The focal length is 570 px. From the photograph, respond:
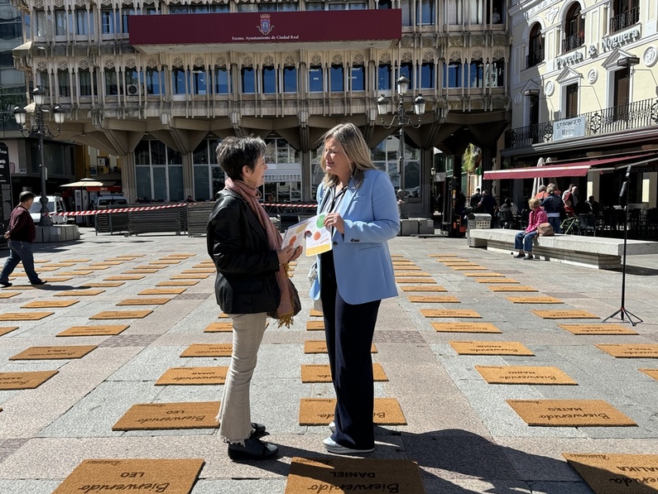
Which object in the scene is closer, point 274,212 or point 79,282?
point 79,282

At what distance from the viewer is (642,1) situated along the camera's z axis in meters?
22.3

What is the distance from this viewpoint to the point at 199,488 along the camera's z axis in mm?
2996

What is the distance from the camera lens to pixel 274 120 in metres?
35.2

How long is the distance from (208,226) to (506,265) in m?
10.7

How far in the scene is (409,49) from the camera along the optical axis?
33.5 meters

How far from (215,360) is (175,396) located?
103 centimetres

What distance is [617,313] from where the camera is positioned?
280 inches

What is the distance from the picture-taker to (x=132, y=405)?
13.9 feet

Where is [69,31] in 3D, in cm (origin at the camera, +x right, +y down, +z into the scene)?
(-1563, -1303, 3352)

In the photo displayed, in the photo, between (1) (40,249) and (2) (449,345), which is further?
(1) (40,249)

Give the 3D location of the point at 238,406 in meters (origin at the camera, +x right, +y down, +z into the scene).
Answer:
(-0.53, 0.93, 3.29)

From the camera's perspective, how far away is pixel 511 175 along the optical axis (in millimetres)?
23213

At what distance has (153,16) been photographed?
103 feet

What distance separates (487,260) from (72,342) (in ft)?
33.3

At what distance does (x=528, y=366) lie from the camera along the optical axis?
17.2 ft

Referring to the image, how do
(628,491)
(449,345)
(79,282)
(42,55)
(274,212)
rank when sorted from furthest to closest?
1. (42,55)
2. (274,212)
3. (79,282)
4. (449,345)
5. (628,491)

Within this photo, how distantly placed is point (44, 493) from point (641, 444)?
11.5 ft

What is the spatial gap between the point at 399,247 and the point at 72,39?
1062 inches

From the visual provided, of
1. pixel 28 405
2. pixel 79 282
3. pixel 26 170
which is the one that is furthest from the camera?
pixel 26 170

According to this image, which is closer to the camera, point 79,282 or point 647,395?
point 647,395

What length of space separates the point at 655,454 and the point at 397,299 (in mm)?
5263

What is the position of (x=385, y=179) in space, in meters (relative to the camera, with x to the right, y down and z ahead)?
(0.33, -0.40, 3.34)
